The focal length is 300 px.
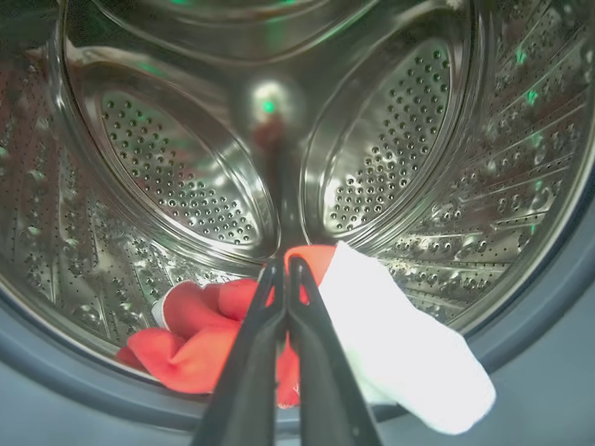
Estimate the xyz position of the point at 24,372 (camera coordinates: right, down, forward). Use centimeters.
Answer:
(-16.6, 9.1, 16.7)

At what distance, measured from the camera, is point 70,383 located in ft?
0.600

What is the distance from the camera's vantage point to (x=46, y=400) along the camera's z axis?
0.550ft

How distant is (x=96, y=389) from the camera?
7.44 inches

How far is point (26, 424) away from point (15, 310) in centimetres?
7.5

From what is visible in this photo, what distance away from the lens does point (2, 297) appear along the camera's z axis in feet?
0.608

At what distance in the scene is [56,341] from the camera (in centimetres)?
19.5

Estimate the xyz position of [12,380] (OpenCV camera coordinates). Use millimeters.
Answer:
(-168, 93, 160)

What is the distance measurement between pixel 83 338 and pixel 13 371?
0.048 m

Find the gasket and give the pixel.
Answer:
[563,289]

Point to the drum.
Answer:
(168, 179)

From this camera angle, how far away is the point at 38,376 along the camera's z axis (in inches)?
6.77

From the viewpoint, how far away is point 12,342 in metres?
0.173

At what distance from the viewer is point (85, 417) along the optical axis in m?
0.175
